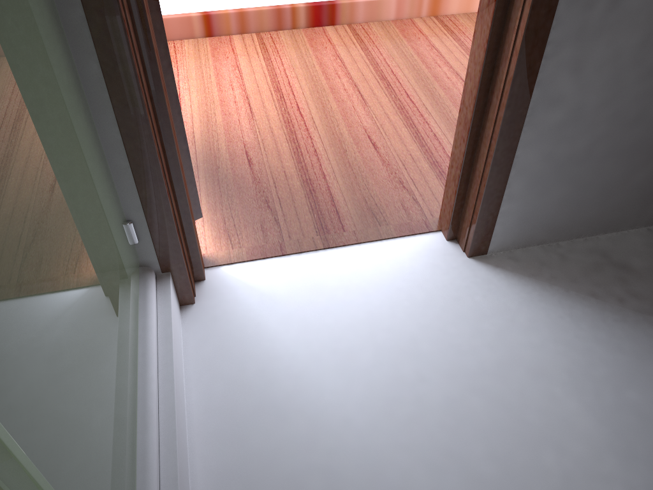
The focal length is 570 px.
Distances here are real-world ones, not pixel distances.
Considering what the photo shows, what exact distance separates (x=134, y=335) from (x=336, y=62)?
1.65 m

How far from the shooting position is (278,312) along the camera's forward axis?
1433 mm

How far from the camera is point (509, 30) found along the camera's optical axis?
117cm

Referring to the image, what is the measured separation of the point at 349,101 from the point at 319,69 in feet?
0.93

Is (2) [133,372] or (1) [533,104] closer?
(2) [133,372]

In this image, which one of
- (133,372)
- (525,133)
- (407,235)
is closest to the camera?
(133,372)

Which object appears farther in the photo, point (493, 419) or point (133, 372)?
point (493, 419)

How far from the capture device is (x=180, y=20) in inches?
97.9

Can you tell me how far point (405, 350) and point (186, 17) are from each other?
1.87 meters

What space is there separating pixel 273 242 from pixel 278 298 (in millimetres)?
209

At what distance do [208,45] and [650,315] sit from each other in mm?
2022

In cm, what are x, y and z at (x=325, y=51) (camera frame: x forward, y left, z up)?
(246, 0, 84)

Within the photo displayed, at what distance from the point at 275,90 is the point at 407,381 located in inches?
53.6

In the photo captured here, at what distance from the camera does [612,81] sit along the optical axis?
126 cm

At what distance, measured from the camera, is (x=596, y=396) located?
126 centimetres

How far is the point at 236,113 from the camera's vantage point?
2.10m

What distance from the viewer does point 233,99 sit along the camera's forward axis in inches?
85.7

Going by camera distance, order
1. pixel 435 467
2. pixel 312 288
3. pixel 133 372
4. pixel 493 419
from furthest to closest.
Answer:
pixel 312 288 > pixel 493 419 > pixel 435 467 > pixel 133 372

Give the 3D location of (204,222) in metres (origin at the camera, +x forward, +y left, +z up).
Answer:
(1.67, 0.36, 0.06)

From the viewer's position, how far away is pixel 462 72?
7.66 ft

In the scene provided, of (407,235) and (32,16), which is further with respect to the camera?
(407,235)

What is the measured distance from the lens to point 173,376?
115cm

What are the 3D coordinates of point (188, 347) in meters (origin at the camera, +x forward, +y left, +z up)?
(1.36, 0.33, -0.25)
